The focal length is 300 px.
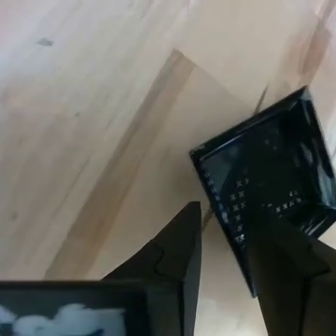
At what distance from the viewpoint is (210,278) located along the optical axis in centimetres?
12.2

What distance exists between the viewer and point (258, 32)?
0.127 meters

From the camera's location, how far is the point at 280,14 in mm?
132

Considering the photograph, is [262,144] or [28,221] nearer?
[28,221]

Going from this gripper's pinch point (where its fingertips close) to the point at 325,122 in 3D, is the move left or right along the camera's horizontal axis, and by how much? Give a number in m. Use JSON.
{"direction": "right", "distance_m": 0.058}

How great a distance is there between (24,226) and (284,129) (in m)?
0.106

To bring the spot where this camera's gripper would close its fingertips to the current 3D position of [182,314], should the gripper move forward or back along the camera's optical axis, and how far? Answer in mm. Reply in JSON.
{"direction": "back", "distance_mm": 45}

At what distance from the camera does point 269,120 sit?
5.01 inches

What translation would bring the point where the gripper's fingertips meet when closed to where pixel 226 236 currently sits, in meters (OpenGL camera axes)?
(0.002, -0.009, -0.014)

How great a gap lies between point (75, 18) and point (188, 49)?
0.040 m

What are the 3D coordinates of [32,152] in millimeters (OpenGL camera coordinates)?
(-40, 5, -94)

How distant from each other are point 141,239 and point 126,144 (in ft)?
0.111

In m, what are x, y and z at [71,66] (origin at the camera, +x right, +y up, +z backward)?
(-0.030, 0.031, -0.097)

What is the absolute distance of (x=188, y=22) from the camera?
11.3 centimetres

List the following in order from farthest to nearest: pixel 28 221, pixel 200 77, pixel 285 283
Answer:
pixel 200 77 > pixel 28 221 > pixel 285 283

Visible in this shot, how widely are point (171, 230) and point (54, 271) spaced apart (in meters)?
0.043

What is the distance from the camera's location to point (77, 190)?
100 mm

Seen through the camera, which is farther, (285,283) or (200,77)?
(200,77)

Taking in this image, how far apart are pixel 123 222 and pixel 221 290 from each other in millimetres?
53

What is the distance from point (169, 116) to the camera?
0.366ft

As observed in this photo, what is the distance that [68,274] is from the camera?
0.327 ft

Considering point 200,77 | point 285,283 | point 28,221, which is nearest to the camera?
point 285,283

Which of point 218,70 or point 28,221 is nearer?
point 28,221

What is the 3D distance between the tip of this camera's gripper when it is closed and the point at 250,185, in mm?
25

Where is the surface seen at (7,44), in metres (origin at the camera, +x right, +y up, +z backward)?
(-0.045, 0.035, -0.090)

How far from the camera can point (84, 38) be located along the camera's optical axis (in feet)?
0.324

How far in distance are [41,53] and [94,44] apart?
0.016 m
